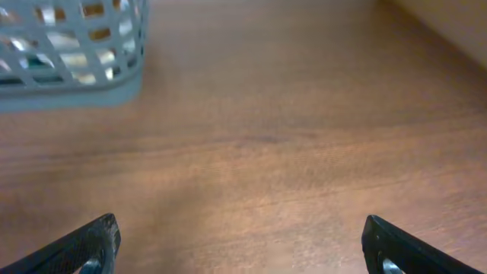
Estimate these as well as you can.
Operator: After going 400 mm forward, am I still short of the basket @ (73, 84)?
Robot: no
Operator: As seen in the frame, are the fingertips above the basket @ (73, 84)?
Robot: no
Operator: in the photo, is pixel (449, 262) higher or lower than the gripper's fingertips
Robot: lower
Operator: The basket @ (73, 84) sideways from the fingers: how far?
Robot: left by 7.2 in
